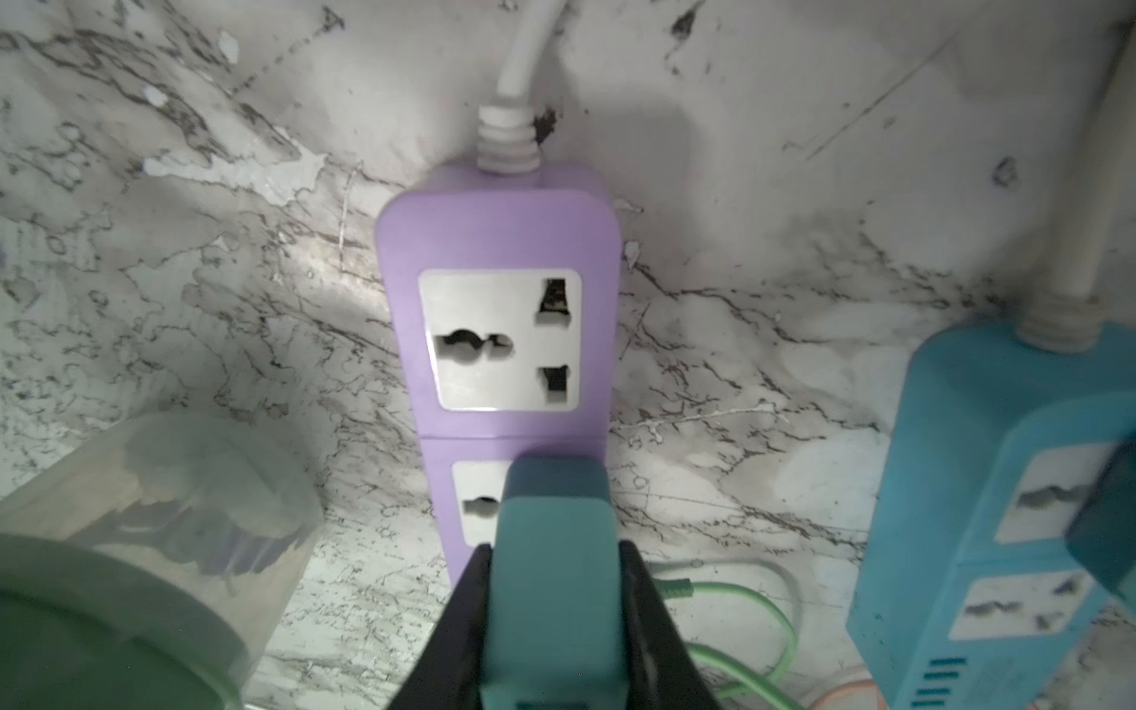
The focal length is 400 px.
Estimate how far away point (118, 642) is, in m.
0.09
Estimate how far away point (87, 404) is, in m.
0.13
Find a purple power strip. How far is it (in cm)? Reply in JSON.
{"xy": [475, 220], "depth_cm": 7.4}
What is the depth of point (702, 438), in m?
0.12
